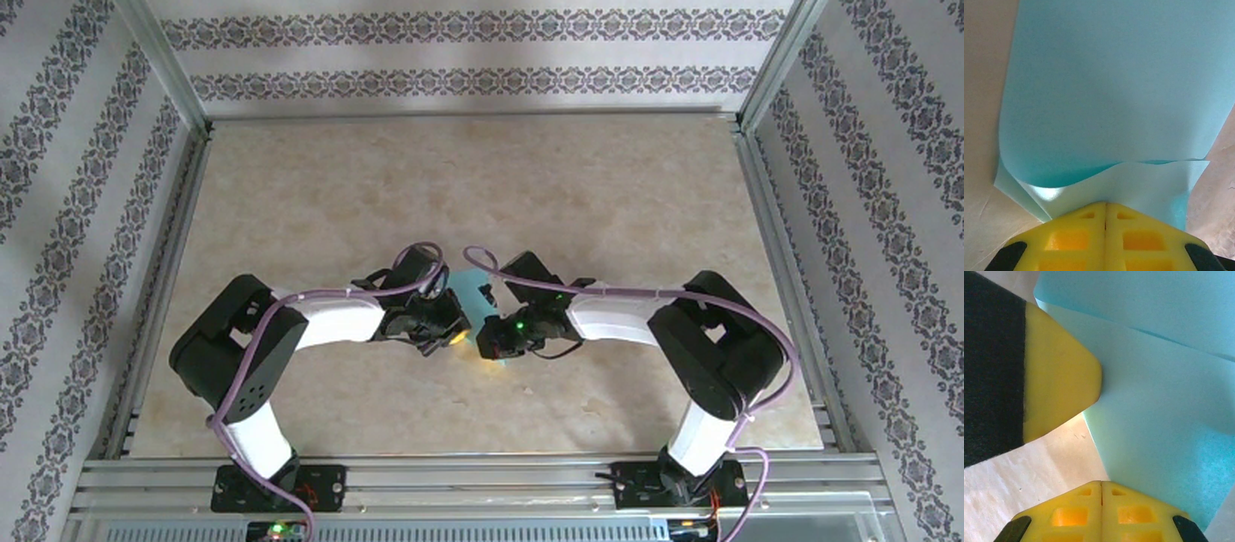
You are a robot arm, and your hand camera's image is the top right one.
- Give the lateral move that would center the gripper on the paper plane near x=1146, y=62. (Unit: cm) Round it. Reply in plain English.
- For the fingers to line up with the paper plane near x=1146, y=62, the hand should shift 1 centimetre right.
